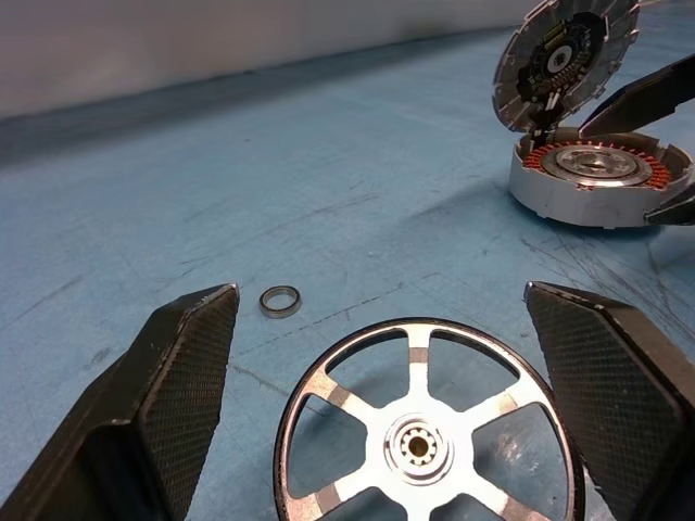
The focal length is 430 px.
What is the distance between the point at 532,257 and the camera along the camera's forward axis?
0.226m

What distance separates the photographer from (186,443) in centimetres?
7.4

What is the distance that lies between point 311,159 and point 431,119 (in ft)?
0.453

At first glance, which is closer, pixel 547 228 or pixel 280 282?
pixel 280 282

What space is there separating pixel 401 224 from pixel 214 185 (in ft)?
0.488

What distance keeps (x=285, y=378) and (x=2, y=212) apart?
0.284 metres

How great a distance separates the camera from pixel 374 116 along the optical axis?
1.412 ft

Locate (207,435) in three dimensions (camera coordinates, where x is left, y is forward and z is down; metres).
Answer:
(0.028, 0.085, 0.035)

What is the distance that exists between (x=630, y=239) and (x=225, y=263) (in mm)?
225

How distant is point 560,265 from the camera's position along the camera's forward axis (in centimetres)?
22.0

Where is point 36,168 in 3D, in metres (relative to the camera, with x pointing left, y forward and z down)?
(0.275, 0.371, -0.083)

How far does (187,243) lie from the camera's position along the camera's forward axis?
0.847 feet

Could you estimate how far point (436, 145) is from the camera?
0.360 metres

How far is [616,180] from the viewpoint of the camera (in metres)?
0.228

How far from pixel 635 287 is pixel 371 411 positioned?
15.6 centimetres

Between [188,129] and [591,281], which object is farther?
[188,129]

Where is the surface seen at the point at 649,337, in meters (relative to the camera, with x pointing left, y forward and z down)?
(-0.050, 0.070, 0.012)

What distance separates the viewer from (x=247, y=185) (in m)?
0.317

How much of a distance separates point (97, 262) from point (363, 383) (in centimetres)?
18.0

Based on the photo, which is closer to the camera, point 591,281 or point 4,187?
point 591,281

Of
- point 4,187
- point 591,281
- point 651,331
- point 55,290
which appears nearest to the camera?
point 651,331

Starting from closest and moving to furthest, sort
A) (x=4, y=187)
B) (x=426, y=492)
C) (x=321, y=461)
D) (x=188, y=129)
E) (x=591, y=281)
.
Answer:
(x=426, y=492) < (x=321, y=461) < (x=591, y=281) < (x=4, y=187) < (x=188, y=129)

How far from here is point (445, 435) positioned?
11.8cm
